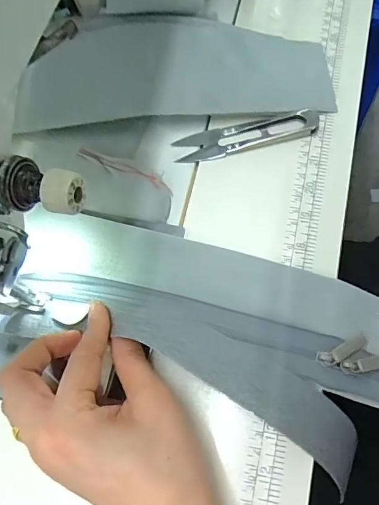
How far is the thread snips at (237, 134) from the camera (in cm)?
32.7
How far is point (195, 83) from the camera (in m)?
0.314
